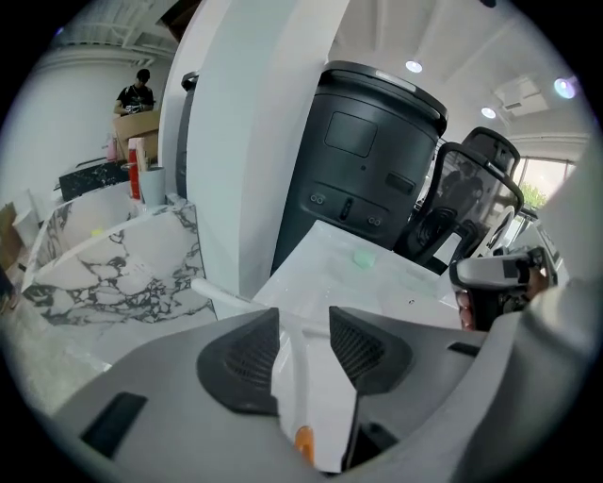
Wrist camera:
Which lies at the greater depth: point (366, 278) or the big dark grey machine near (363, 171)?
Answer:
The big dark grey machine near (363, 171)
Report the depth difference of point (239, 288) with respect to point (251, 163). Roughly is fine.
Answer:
0.17 metres
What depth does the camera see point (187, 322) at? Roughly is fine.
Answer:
0.43 metres
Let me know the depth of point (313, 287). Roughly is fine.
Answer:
0.24 metres
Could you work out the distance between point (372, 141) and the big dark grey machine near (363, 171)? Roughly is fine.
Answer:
0.10 metres
